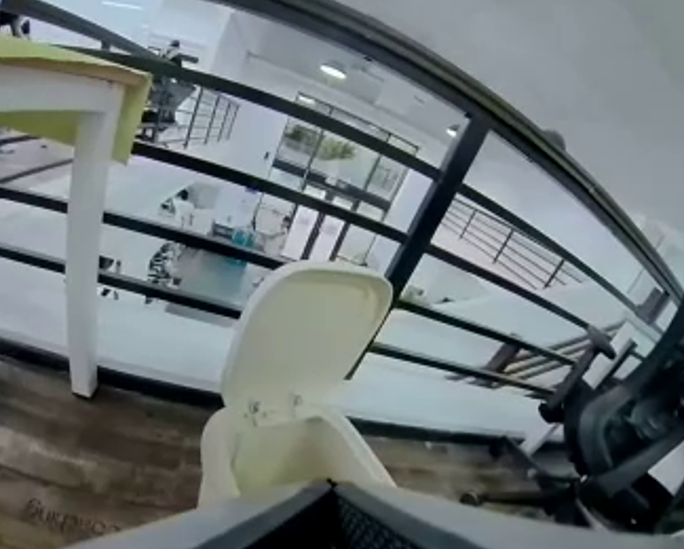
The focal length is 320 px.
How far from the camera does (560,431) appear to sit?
3.839ft

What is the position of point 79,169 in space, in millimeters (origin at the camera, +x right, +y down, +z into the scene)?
(-445, -197, 448)

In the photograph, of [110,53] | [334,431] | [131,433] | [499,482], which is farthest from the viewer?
[499,482]

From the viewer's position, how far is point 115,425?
2.007 ft

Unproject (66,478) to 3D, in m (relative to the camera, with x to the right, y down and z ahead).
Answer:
(-0.580, 0.410, 0.445)

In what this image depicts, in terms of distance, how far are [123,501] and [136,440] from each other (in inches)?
6.30

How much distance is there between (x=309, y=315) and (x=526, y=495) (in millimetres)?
1020

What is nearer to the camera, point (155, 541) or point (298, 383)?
point (155, 541)

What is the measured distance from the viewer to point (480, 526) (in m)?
0.064

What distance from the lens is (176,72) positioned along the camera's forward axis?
0.573m

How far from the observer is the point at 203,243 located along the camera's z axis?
743 millimetres

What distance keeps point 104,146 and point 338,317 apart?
0.501 meters

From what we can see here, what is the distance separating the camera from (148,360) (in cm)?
73.8

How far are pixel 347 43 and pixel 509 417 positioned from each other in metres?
1.427

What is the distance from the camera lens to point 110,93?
16.06 inches

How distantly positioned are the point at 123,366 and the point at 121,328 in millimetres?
145

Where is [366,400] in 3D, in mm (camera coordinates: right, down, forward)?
(81, 399, 964)

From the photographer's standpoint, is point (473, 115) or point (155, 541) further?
point (473, 115)

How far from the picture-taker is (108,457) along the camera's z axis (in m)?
0.538

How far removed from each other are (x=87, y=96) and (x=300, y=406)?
544 mm

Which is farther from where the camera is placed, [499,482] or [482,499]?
[499,482]

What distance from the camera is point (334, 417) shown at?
1.458 feet

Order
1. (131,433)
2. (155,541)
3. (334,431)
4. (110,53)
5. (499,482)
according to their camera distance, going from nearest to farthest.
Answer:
1. (155,541)
2. (334,431)
3. (110,53)
4. (131,433)
5. (499,482)
